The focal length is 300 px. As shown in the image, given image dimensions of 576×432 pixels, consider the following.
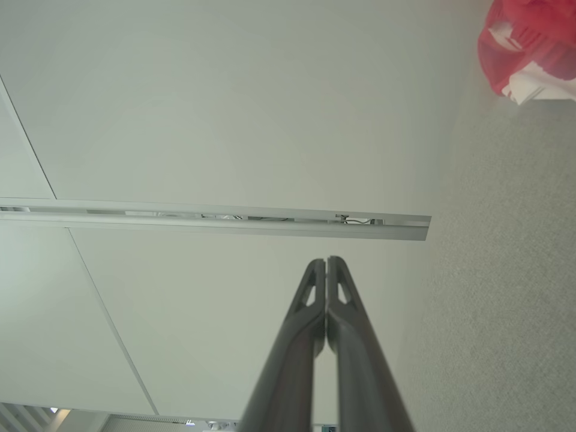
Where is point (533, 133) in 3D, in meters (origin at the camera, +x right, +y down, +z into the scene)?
(0.181, -0.062, 0.202)

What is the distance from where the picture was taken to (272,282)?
2.749ft

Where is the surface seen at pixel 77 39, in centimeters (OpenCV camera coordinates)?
(-41.3, -34.6, 64.6)

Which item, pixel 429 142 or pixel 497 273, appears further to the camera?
pixel 429 142

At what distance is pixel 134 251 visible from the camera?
2.815 feet

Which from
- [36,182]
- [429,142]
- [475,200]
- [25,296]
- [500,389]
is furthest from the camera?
[25,296]

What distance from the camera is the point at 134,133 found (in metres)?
0.716

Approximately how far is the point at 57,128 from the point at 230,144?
0.399 meters

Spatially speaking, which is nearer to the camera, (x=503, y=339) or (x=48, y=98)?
(x=503, y=339)

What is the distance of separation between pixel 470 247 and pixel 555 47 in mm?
196

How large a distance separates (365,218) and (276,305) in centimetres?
37.2

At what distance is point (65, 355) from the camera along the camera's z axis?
3.620 feet

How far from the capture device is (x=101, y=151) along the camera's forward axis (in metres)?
0.748

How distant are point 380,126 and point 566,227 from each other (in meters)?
0.511

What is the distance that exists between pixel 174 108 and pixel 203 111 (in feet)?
0.201

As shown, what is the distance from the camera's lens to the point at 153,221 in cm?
80.8

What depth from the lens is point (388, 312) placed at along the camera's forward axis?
824 mm

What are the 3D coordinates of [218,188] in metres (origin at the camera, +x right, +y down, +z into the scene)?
(-0.164, -0.065, 0.746)

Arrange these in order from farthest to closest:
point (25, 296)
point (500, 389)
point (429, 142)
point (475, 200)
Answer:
point (25, 296)
point (429, 142)
point (475, 200)
point (500, 389)

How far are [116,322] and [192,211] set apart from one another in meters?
0.513

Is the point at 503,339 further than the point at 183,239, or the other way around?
the point at 183,239

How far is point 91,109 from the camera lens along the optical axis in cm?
70.7

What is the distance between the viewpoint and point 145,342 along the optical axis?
101.3 centimetres
